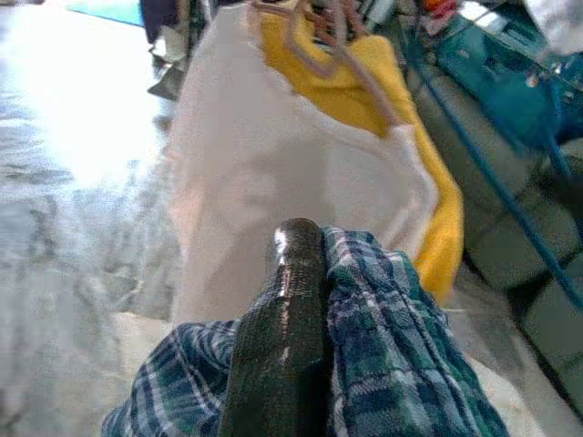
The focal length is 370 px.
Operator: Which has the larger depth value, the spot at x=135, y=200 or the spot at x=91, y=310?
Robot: the spot at x=135, y=200
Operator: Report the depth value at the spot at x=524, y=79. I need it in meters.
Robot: ~1.045 m
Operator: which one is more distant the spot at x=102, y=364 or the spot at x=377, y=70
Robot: the spot at x=102, y=364
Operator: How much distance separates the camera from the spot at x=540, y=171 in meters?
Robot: ~0.987 m
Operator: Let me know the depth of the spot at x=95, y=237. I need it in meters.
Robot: ~0.968 m
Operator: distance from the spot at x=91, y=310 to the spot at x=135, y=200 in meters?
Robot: ~0.355 m
